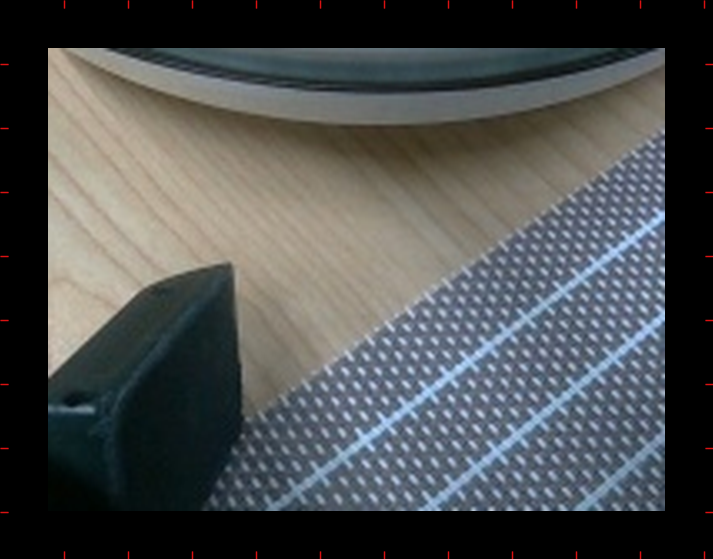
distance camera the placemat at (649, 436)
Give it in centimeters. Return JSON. {"answer_cm": 9.9}
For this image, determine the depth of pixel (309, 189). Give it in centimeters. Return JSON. {"answer_cm": 12.3}
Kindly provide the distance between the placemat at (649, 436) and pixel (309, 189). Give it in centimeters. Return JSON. {"answer_cm": 6.6}
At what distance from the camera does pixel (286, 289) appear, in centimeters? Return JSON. {"answer_cm": 11.4}
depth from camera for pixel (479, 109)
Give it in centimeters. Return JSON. {"answer_cm": 9.9}
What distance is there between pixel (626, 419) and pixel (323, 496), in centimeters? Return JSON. {"answer_cm": 4.4}
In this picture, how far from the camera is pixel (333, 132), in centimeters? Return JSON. {"answer_cm": 12.9}
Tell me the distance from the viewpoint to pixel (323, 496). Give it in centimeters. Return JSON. {"answer_cm": 9.8}
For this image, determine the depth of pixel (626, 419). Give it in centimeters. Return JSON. {"answer_cm": 10.0}
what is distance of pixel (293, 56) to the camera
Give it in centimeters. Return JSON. {"answer_cm": 9.0}
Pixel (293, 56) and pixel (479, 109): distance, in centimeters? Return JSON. {"answer_cm": 2.7}
